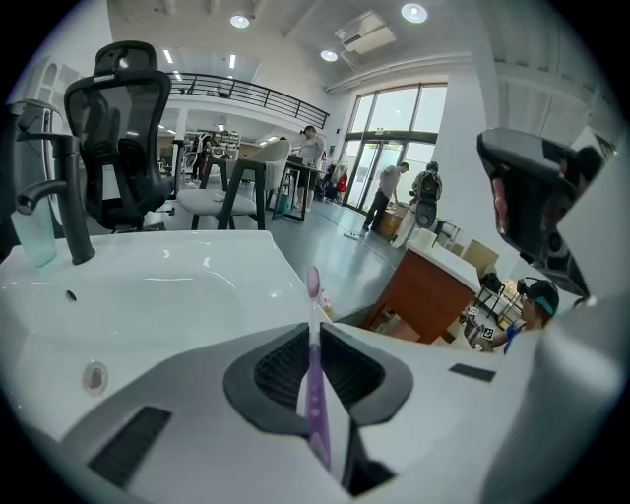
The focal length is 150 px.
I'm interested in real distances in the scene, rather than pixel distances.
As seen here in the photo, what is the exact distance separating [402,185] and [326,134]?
354.6 centimetres

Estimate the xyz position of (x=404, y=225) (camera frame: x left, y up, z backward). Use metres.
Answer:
(-1.436, 0.406, -2.148)

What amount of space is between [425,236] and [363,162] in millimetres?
4740

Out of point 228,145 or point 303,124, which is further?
point 303,124

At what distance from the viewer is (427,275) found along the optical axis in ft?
2.002

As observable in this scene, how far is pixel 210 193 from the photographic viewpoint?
0.636 m

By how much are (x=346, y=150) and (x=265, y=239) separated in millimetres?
5770

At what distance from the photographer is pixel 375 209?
2.898 metres

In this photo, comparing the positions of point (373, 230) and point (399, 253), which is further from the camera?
point (373, 230)

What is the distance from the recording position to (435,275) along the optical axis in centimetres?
58.0

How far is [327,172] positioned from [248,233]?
202.70 inches

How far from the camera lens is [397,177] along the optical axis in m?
2.517

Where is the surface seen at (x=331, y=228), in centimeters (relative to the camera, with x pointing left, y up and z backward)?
(-25.8, 34.2, -223.5)

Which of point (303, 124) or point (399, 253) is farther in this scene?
point (303, 124)

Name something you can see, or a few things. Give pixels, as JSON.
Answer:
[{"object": "counter", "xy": [188, 286]}, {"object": "toothbrush", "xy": [313, 395]}]

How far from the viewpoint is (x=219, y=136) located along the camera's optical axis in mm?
3518

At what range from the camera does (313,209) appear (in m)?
3.261

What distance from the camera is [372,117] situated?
145.38 inches
